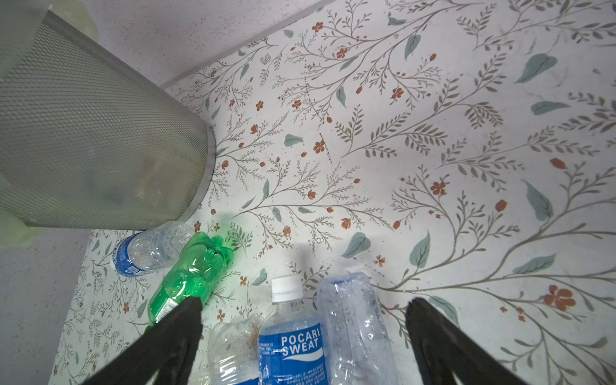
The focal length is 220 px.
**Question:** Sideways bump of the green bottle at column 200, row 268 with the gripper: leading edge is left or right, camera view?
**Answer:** Left

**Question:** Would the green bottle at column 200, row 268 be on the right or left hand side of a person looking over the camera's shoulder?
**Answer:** Left

